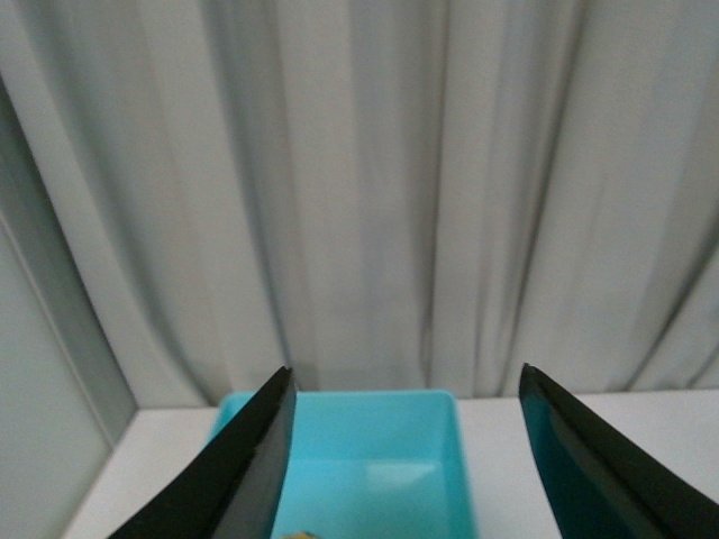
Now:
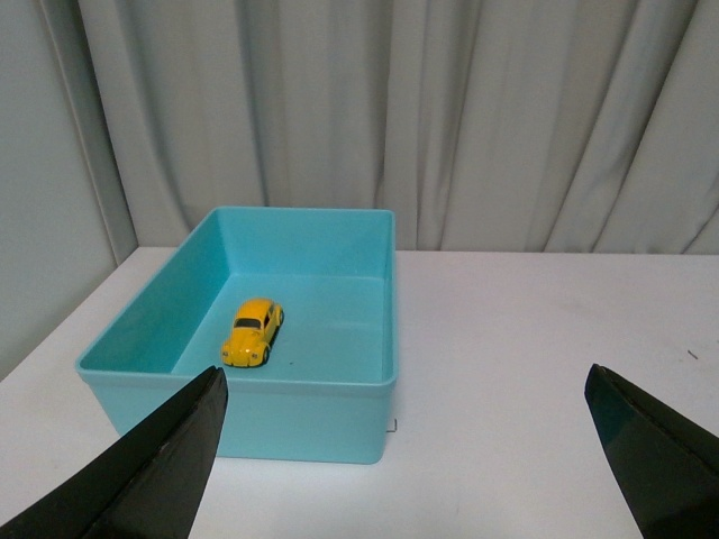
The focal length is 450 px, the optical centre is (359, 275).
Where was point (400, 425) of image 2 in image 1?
out of view
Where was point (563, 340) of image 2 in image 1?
hidden
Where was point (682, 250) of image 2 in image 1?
out of view
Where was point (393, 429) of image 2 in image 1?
out of view
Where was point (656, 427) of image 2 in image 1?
on the gripper
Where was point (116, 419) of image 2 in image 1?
out of view
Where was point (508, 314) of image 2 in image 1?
hidden
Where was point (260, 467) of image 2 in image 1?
out of view
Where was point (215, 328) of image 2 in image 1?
hidden
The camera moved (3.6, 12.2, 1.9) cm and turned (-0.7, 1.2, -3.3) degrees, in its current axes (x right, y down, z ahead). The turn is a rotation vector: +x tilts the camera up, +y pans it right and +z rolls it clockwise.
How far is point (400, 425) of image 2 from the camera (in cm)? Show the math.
Same point in image 1: out of view, so can't triangulate
Estimated depth ≈ 40.6 cm
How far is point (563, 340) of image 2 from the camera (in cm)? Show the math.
Same point in image 1: hidden, so can't triangulate
Estimated depth ≈ 51.5 cm
